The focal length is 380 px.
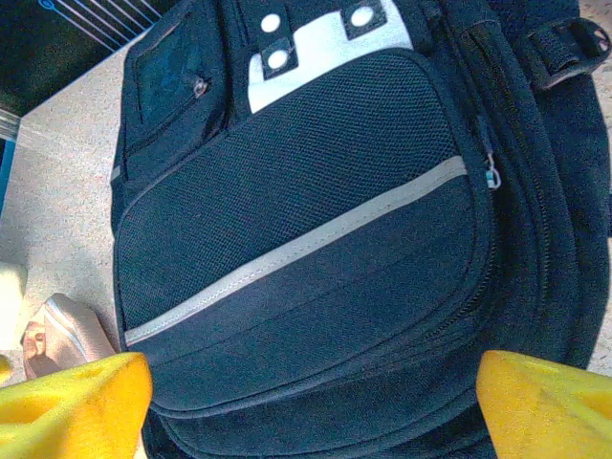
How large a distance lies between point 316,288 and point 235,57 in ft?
0.639

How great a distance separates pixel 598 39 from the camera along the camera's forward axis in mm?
177

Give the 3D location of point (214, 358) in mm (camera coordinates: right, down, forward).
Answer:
(-48, 64, 191)

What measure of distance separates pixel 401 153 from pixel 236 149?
10.4 cm

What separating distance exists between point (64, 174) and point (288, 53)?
0.452m

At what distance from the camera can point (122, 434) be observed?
8.1cm

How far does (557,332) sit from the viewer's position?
140 millimetres

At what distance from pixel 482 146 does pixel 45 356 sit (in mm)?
487

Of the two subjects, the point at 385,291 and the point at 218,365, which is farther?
the point at 218,365

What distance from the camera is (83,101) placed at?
560 millimetres

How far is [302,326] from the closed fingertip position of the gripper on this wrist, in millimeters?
69

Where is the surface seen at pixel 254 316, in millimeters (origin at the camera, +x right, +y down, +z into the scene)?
(-25, 40, 179)

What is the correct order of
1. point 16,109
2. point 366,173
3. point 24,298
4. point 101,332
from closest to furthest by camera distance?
point 366,173 < point 101,332 < point 24,298 < point 16,109

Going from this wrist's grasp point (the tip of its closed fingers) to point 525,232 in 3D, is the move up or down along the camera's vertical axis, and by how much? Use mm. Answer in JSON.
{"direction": "up", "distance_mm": 35}

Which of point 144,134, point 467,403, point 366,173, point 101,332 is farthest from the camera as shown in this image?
point 101,332

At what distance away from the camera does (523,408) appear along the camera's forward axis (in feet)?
0.244

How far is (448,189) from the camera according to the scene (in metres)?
0.140

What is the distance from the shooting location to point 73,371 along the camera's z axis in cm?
8.0

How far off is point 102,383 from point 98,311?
0.402m

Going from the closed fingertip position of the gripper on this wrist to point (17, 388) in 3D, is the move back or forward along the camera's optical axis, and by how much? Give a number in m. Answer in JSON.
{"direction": "back", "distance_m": 0.021}

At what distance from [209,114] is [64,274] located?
0.358m

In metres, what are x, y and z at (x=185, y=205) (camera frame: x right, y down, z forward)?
(-0.076, -0.018, 0.234)

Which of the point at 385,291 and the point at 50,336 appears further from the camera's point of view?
the point at 50,336

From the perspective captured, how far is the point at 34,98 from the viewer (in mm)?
669

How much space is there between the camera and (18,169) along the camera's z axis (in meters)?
0.638

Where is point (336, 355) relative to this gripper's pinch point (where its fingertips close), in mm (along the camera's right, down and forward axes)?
(10, 14, 57)

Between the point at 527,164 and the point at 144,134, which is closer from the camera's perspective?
the point at 527,164
